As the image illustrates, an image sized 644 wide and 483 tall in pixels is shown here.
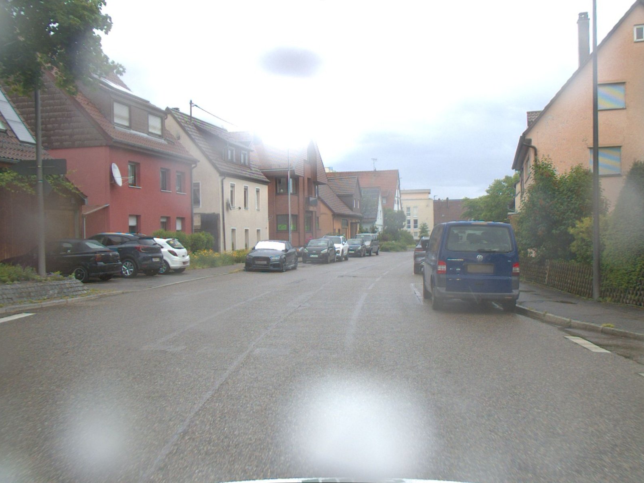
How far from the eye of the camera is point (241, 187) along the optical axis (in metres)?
43.4

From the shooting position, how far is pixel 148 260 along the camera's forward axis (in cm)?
2368

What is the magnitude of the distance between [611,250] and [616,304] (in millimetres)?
1181

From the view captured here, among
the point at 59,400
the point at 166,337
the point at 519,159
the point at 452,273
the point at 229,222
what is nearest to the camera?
the point at 59,400

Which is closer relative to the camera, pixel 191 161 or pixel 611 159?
pixel 611 159

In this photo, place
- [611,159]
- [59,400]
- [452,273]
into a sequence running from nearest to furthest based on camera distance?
[59,400] < [452,273] < [611,159]

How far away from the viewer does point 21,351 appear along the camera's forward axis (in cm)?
884

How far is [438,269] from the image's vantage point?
46.8 feet

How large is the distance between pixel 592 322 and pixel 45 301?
11.1 m

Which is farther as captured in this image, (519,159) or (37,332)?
(519,159)

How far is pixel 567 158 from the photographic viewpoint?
27.7 meters

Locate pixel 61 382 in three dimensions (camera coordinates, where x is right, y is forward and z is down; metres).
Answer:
(-2.81, 7.01, 1.45)

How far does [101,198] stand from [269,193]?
27054 mm

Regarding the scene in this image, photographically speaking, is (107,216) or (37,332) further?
(107,216)

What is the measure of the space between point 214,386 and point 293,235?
48.1 metres

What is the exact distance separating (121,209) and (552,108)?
63.8 ft

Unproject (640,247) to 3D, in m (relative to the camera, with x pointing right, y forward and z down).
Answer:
(6.76, 13.82, 0.12)

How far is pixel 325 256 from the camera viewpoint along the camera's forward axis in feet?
131

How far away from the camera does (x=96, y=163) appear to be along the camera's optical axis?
28.7 meters

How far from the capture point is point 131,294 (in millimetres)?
17222

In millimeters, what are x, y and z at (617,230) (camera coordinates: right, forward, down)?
(6602, 14563, -242)

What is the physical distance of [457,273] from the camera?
14.1 meters

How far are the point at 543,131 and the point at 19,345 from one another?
24.0 metres
